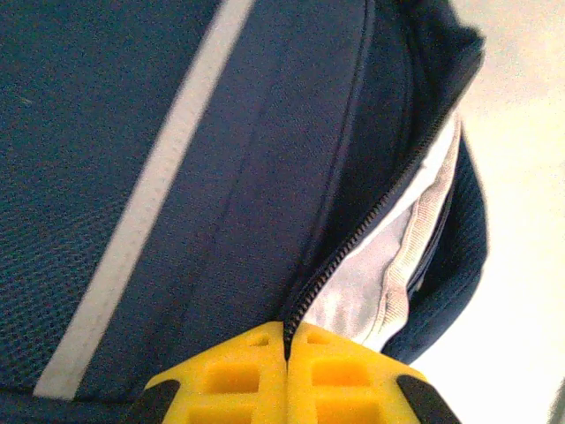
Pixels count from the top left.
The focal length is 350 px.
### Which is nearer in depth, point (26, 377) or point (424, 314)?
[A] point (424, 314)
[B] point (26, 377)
B

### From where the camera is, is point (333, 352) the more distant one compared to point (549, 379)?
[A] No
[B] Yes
A

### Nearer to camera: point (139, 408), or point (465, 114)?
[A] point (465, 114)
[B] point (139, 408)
B

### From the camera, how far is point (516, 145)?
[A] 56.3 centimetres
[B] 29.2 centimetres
B

